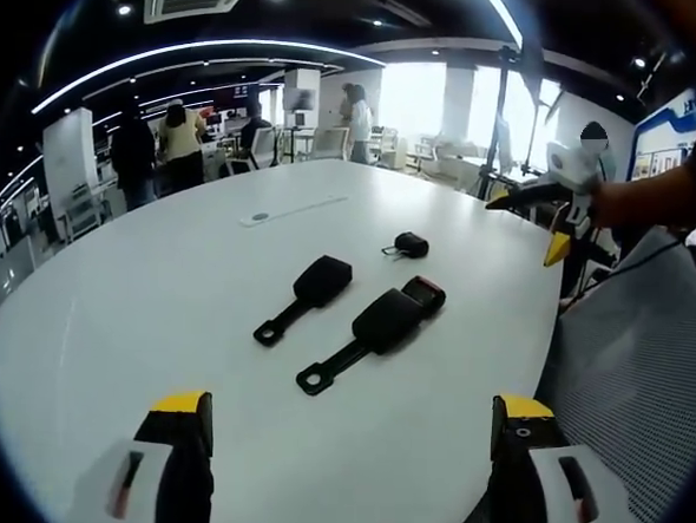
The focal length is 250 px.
> I want to know how far the point at x=347, y=207 is from the camera.
0.593 metres
> i need the depth for the point at x=454, y=203
0.694 metres
> Which is farther away in this picture, the point at x=483, y=152 or the point at x=302, y=429?
the point at x=483, y=152
> Is the point at x=418, y=254 nearer the camera than the point at x=334, y=283, or is it the reverse?
the point at x=334, y=283
